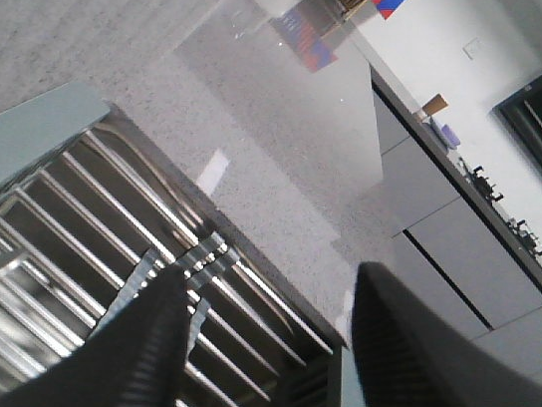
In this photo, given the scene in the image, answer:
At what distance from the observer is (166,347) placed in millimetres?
94

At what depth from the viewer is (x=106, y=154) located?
1.445 ft

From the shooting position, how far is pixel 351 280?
617mm

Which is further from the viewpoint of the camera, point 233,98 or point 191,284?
point 233,98

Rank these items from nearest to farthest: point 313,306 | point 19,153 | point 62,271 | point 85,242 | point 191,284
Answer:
point 19,153 → point 62,271 → point 85,242 → point 191,284 → point 313,306

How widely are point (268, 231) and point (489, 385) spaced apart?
0.44m

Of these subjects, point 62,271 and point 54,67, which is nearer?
point 62,271

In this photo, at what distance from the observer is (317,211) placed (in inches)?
26.29

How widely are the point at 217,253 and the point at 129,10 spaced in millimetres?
334

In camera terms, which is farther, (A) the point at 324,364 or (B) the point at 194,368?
(A) the point at 324,364

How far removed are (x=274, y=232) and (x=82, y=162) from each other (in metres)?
0.21

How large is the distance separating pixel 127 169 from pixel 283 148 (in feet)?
1.01

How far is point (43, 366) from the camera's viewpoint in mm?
293

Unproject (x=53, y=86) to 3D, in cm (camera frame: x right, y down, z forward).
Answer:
(-18.0, -9.7, 40.3)

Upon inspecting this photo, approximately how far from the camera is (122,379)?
3.81 inches

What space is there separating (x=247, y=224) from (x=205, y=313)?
0.320 feet

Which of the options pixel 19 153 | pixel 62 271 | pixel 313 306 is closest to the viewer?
pixel 19 153

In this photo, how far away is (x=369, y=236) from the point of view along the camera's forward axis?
773 mm

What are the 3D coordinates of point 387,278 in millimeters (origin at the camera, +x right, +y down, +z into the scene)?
(25, 16, 109)

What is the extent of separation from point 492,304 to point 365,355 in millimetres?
2931

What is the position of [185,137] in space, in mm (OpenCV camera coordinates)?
(-90, -70, 515)

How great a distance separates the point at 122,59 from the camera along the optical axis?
513 millimetres

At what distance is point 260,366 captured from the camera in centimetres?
47.1
